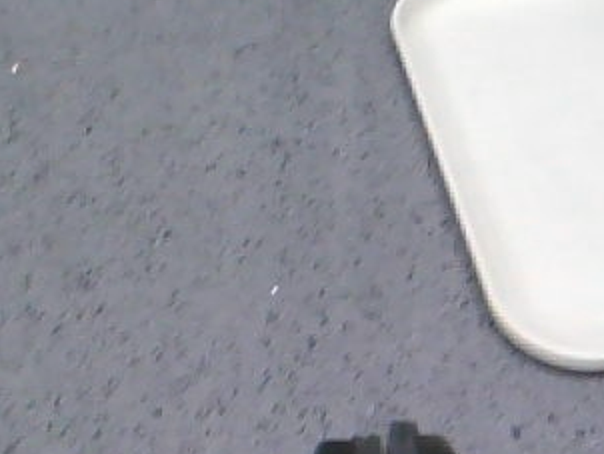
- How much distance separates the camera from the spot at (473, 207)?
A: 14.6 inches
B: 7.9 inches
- A
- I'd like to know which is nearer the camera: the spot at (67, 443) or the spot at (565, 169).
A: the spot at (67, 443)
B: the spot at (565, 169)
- A
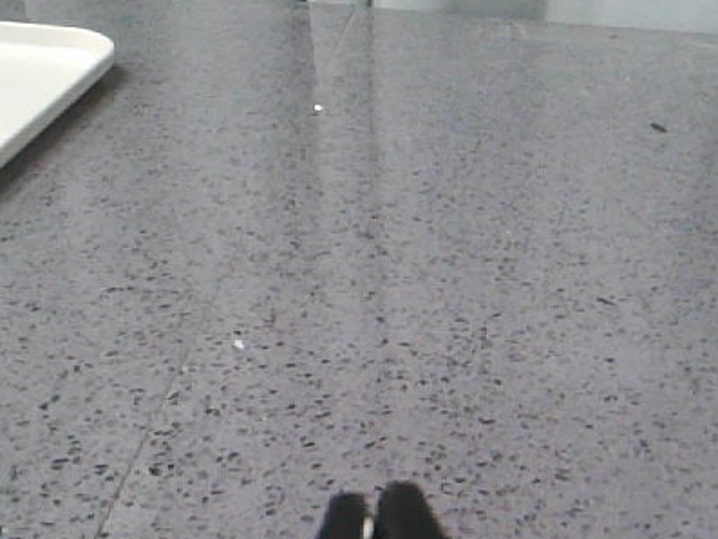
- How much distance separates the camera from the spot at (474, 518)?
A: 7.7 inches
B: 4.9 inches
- A
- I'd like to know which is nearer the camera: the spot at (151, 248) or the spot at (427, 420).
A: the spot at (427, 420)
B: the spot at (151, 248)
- A
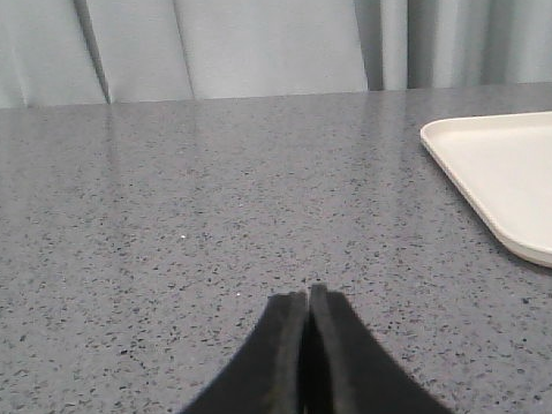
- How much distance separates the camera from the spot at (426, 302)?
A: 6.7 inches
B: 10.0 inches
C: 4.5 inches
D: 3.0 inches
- B
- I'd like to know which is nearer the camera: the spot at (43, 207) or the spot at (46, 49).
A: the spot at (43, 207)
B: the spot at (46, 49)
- A
